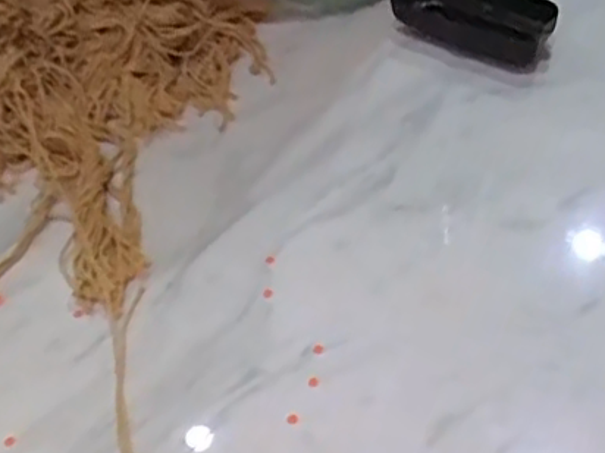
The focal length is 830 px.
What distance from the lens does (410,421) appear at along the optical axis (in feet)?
1.28

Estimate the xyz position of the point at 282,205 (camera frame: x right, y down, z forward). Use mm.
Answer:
(-11, -12, 494)

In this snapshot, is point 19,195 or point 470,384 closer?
point 470,384

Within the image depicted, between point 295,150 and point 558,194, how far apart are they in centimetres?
16.2

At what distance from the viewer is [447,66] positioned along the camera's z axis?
1.803 feet

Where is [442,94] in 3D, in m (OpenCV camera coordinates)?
(0.091, -0.085, 0.534)

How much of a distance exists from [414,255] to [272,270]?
0.08 m

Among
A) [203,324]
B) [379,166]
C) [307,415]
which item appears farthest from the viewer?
[379,166]

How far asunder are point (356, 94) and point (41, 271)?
0.22 meters

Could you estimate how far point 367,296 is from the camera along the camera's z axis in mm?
435

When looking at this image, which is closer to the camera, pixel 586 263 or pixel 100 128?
pixel 586 263

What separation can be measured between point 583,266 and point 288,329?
15.9cm

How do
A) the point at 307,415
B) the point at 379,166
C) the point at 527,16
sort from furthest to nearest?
1. the point at 527,16
2. the point at 379,166
3. the point at 307,415

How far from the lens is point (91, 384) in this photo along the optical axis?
42.5 cm

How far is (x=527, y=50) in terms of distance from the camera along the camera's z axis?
1.774 ft

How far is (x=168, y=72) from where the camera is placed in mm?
570

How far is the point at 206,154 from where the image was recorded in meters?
0.53

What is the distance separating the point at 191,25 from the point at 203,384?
0.27 m

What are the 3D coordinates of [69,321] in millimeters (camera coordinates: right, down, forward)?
(-121, 51, 453)

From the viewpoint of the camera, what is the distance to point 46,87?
0.55m

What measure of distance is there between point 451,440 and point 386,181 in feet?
0.55

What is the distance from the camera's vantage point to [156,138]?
0.54 meters

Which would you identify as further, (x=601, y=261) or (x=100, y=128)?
(x=100, y=128)
